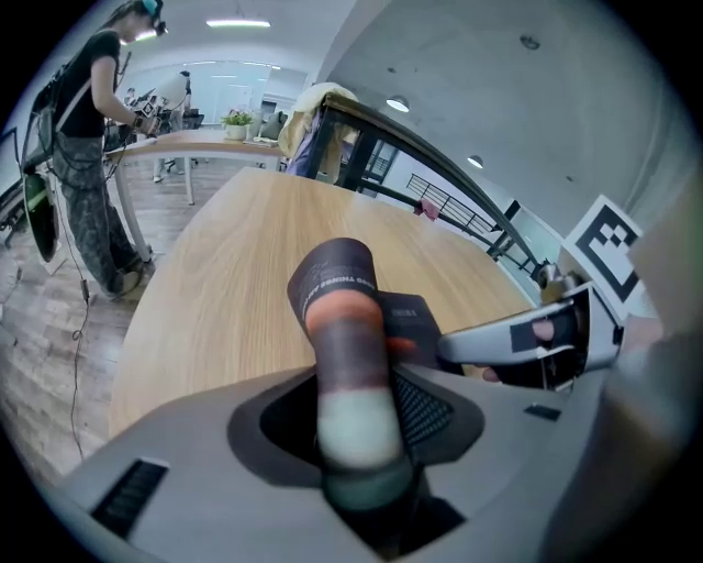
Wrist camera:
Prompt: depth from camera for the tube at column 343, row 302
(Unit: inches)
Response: 4 inches

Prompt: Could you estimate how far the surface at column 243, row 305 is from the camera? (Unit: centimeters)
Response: 11 centimeters

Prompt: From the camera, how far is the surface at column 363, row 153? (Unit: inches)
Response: 19 inches

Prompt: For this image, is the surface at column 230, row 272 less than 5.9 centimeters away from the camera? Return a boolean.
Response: False

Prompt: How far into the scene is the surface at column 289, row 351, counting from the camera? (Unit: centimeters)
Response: 11 centimeters

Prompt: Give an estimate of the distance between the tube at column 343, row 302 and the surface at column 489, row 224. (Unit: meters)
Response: 6.31 meters

